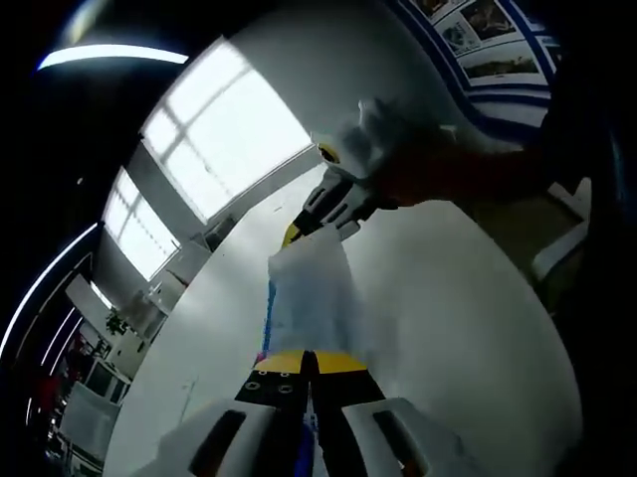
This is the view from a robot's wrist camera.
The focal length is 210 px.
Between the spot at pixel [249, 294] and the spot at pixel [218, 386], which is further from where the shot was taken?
Measured from the camera, the farther of the spot at pixel [218, 386] and the spot at pixel [249, 294] is the spot at pixel [249, 294].
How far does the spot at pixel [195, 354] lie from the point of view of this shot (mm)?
Looking through the camera, the spot at pixel [195, 354] is about 423mm away.
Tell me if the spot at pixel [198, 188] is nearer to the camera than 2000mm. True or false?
false
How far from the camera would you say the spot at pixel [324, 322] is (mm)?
The spot at pixel [324, 322] has a depth from the camera of 127mm.
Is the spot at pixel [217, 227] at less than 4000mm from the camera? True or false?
true
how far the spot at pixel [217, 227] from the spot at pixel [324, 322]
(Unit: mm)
The spot at pixel [324, 322] lies at a distance from the spot at pixel [217, 227] of about 2448mm.
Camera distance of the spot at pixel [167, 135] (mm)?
The spot at pixel [167, 135] is at a depth of 1961mm.
